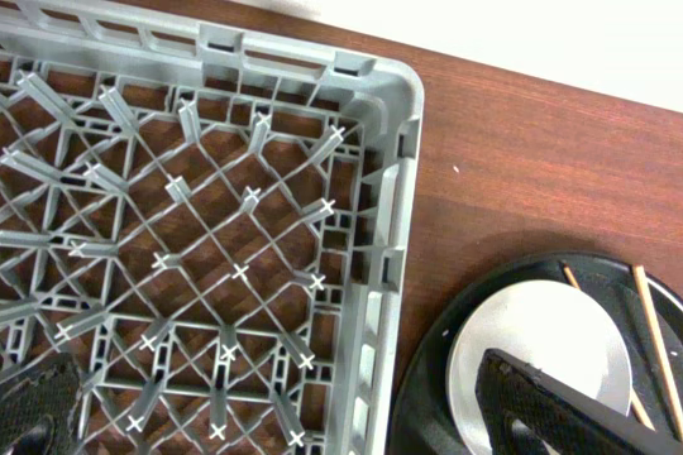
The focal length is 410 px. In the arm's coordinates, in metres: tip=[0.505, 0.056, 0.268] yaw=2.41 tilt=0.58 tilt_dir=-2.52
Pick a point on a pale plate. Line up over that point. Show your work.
Pale plate: pixel (540, 320)
Where the gripper would land: (236, 298)
Error right in the image ≈ 0.291 m
Error up in the image ≈ -0.021 m
Image right, in the arm's axes = (cos(yaw), sin(yaw)) = (cos(2.41), sin(2.41)) = (-0.744, 0.668)
Image up, in the arm's axes = (-sin(yaw), cos(yaw)) = (-0.668, -0.744)
Move = error right × image right + error up × image up = 0.291 × (-0.744, 0.668) + (-0.021) × (-0.668, -0.744) = (-0.202, 0.210) m
Target = tip + move = (0.505, 0.056) + (-0.202, 0.210) = (0.303, 0.266) m
Length of the move = √((-0.202)² + 0.210²) = 0.291 m
Already lined up (within 0.02 m)? 0.291 ≥ 0.02, so no
